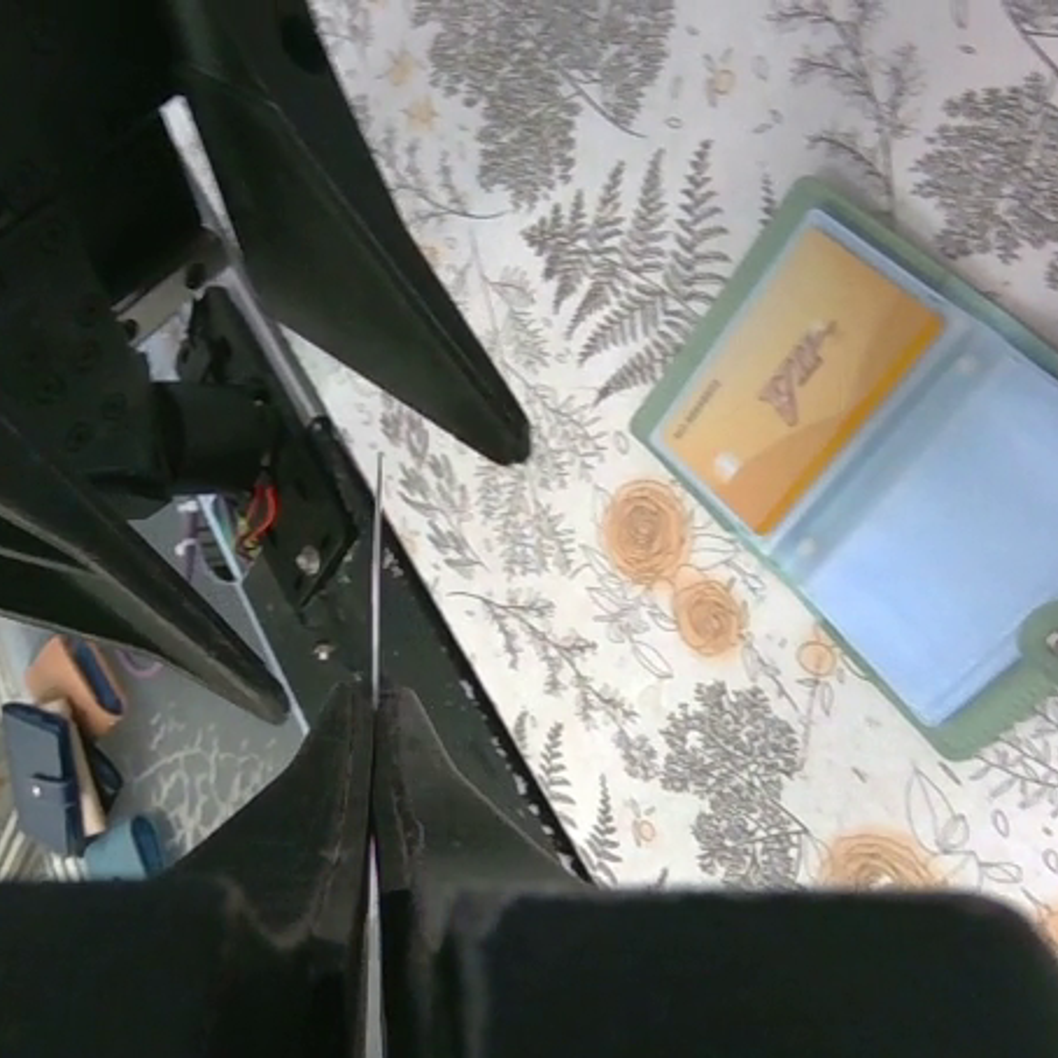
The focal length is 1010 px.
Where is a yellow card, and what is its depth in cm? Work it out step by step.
Location: (823, 343)
Endpoints: (701, 483), (880, 273)
Size in pixels = √((880 - 701)² + (483 - 273)²) = 276 px
Real size ≈ 8.5 cm
Distance = focal length · real size / size in pixels = 1010 · 8.5 / 276 = 31.1 cm
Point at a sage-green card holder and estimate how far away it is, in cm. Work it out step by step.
Location: (975, 506)
Endpoints: (832, 631), (1040, 339)
Size in pixels = √((1040 - 832)² + (631 - 339)²) = 359 px
Real size ≈ 10.2 cm
Distance = focal length · real size / size in pixels = 1010 · 10.2 / 359 = 28.7 cm
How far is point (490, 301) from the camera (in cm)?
43.8
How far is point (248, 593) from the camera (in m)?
0.60
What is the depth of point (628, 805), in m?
0.40
